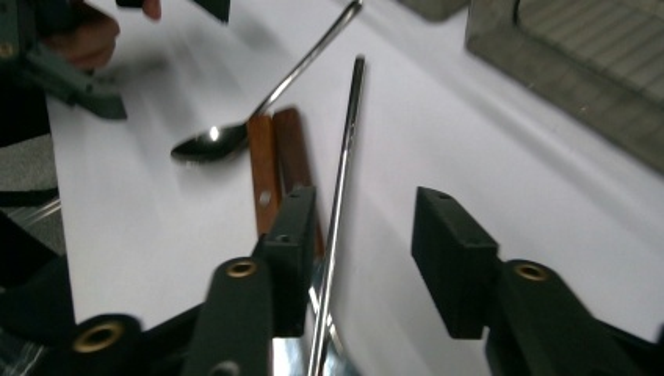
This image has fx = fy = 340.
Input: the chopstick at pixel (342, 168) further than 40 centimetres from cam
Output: no
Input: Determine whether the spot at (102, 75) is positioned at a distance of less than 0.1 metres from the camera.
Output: no
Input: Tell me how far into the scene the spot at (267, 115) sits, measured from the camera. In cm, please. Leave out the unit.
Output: 20.5
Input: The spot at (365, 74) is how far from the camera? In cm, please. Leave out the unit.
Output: 22.2
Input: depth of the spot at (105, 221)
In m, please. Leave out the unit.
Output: 0.204
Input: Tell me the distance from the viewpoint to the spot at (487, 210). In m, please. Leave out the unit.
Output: 0.158
